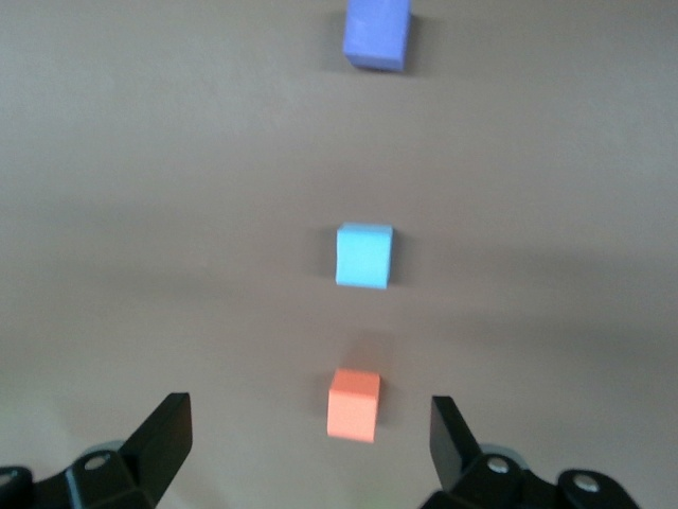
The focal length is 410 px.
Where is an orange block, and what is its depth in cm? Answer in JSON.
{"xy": [354, 404], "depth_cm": 52.0}
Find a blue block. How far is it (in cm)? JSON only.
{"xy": [363, 255], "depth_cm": 46.6}
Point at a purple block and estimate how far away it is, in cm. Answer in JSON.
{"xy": [376, 32], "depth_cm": 40.4}
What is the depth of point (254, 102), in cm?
50.3
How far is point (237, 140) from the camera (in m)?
0.519
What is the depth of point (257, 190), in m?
0.531
